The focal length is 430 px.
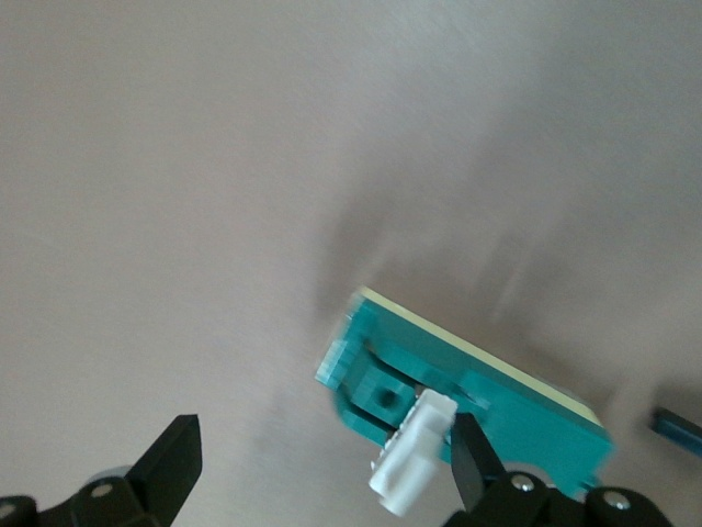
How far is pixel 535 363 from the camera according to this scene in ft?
0.642

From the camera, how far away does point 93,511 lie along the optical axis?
9.5 centimetres

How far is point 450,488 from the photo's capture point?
215 mm

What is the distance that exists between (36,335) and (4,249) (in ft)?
0.171

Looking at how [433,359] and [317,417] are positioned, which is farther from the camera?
[317,417]

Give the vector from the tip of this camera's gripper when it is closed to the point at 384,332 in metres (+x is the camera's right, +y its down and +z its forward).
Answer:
(0.023, -0.034, 0.002)

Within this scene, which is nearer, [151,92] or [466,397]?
[466,397]

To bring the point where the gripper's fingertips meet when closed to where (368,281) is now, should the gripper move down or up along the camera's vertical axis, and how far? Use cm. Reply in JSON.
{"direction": "up", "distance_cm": 5.2}

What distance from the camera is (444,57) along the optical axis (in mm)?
179

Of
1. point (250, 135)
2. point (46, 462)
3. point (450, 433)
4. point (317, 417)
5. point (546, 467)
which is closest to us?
point (450, 433)

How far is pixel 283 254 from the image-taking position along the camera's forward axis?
0.683 ft

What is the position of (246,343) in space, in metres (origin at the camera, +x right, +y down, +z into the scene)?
(-0.056, 0.041, 0.221)

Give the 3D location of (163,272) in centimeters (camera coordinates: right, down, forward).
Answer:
(-10.0, 0.4, 22.3)

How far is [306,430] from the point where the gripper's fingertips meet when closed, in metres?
0.068

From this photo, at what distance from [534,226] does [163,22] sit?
0.641 ft

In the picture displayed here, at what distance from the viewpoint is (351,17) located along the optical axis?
18.3 centimetres

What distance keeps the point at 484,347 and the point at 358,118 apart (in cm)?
12.0

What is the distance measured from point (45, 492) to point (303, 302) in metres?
0.220

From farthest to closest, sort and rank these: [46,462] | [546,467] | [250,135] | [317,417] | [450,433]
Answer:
[46,462], [317,417], [250,135], [546,467], [450,433]

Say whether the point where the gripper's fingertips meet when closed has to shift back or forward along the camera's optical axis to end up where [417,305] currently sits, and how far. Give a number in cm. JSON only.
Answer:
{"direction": "forward", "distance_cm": 3.7}

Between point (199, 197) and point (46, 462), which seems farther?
point (46, 462)

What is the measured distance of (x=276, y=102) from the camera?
19.5 cm

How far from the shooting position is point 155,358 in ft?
0.766

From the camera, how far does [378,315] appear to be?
177mm

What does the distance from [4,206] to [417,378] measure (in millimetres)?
243

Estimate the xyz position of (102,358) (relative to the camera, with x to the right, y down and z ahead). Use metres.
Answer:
(-0.143, 0.053, 0.240)

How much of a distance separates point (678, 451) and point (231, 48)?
0.903ft
